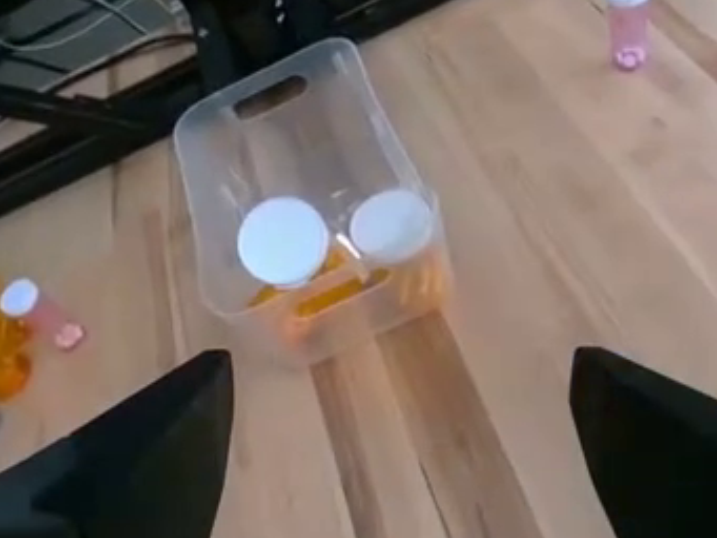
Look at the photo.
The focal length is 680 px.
Input: Give me the depth of the small pink bottle at 627,17. Answer in millimeters. Digits only.
Output: 444
Input: depth from camera for pixel 528,389
Answer in millimeters. Digits only.
Output: 369
Input: Give me the depth of pixel 657,335. Answer in millimeters. Digits only.
Output: 364
Input: Quick one: depth of pixel 484,352? Answer in millimeters. Digits only.
Output: 391
Input: What's the distance from my viewpoint to pixel 234,446? Answer in millimeters. Digits only.
Output: 407
